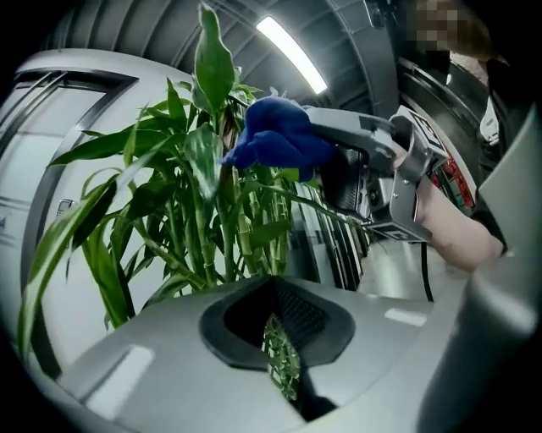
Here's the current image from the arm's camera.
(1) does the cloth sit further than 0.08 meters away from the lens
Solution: yep
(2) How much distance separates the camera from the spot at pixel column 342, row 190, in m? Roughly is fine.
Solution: 0.15
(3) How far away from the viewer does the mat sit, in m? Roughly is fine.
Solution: not in frame
